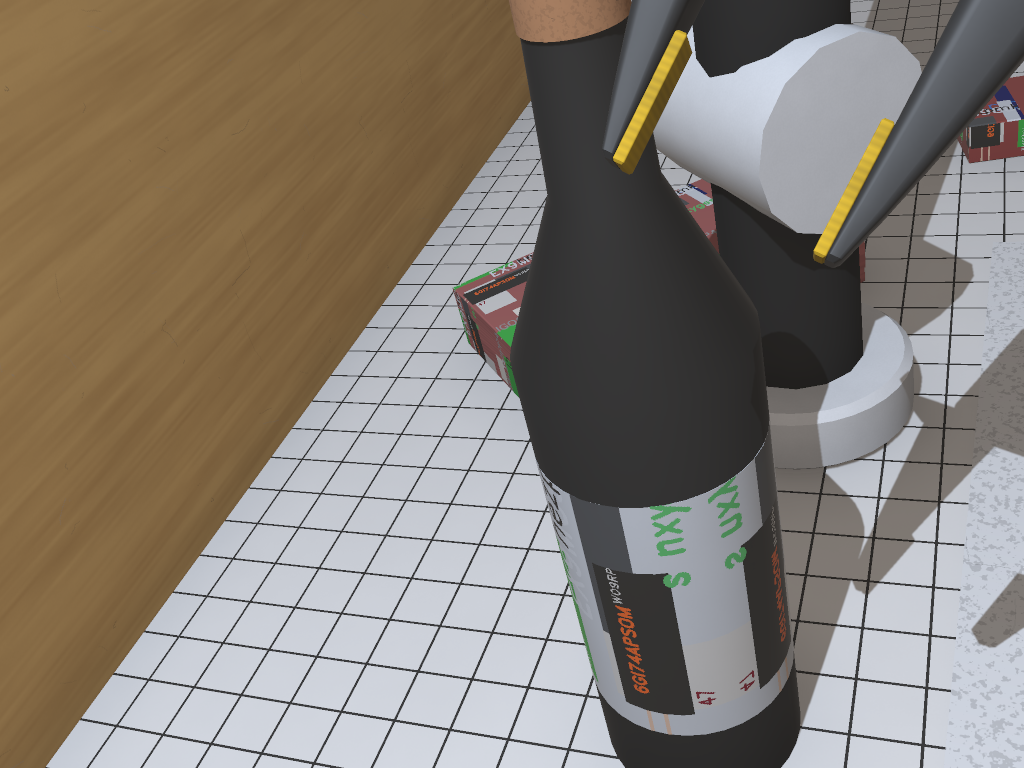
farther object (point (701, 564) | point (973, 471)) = Point (973, 471)
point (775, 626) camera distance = 15.0 inches
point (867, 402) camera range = 20.7 inches
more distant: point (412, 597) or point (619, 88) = Point (412, 597)
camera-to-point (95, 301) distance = 20.4 inches
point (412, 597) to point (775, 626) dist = 8.1 inches
